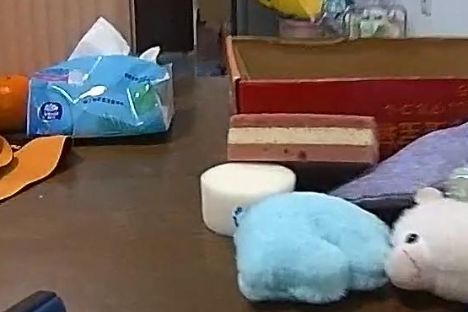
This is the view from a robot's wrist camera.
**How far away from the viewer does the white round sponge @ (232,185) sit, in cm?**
39.1 centimetres

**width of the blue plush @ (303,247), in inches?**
3.2 inches

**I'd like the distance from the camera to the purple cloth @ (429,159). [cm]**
40.2 centimetres

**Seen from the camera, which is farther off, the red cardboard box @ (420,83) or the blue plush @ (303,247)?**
The red cardboard box

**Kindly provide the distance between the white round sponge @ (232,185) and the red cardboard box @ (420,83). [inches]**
7.7 inches

